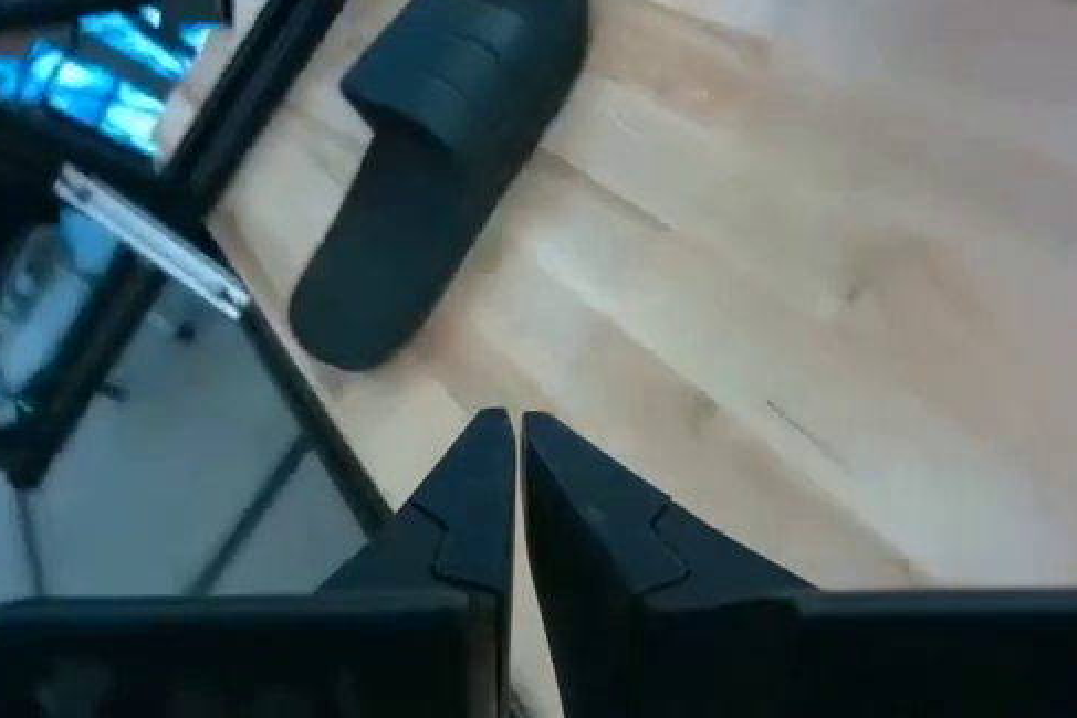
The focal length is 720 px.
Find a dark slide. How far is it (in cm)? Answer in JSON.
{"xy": [458, 80], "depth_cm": 33.6}
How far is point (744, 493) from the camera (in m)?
0.260
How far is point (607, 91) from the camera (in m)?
0.348
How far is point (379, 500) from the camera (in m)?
0.364
